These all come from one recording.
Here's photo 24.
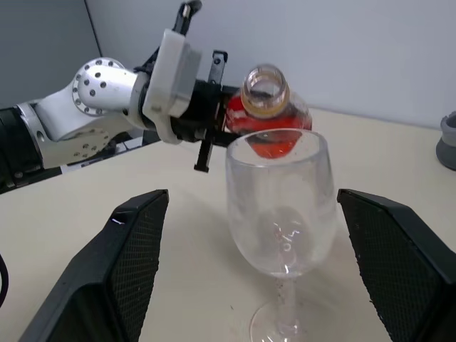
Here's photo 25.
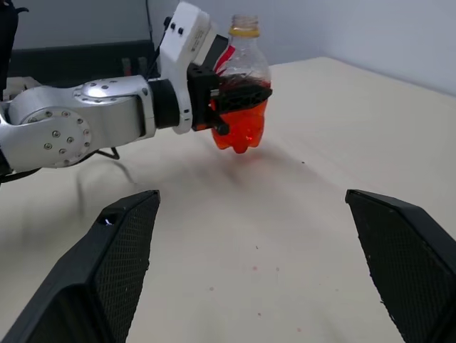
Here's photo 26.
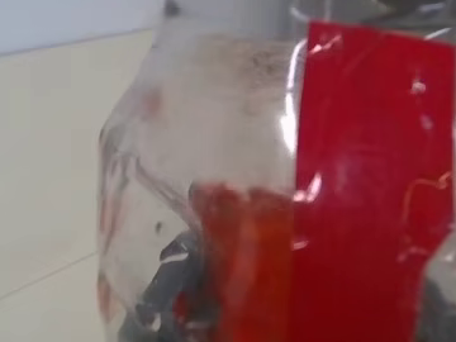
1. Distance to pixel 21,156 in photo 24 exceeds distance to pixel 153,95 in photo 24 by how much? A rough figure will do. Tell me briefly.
Estimated 4 cm.
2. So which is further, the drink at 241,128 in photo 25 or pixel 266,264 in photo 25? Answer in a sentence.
It's the drink at 241,128 in photo 25.
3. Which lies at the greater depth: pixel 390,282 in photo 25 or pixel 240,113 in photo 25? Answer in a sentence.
Pixel 240,113 in photo 25 is deeper.
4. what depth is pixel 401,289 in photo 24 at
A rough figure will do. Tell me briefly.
Approximately 7 cm.
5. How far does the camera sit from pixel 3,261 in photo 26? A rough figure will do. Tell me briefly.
Roughly 27 cm from the viewpoint.
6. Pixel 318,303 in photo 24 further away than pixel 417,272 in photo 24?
yes
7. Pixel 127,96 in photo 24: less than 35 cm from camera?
yes
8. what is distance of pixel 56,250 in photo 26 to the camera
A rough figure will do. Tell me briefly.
Estimated at 28 cm.
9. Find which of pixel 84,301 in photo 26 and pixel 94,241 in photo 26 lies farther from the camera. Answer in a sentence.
My answer is pixel 94,241 in photo 26.
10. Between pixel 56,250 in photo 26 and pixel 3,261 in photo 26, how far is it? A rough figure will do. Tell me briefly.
Close to 3 cm.
